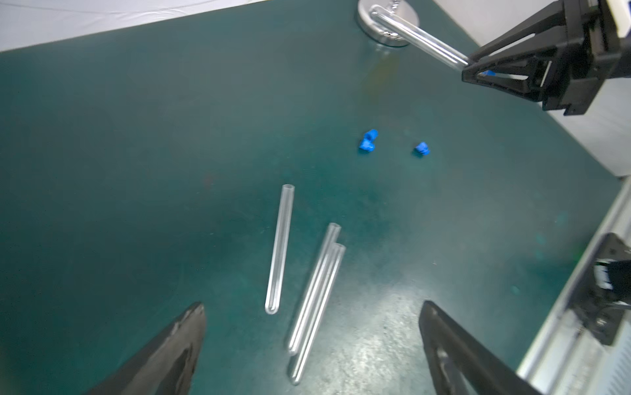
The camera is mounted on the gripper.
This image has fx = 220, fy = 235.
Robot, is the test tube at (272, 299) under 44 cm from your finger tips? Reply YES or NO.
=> YES
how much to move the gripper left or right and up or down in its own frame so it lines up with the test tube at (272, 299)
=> 4.7 cm left, 14.1 cm down
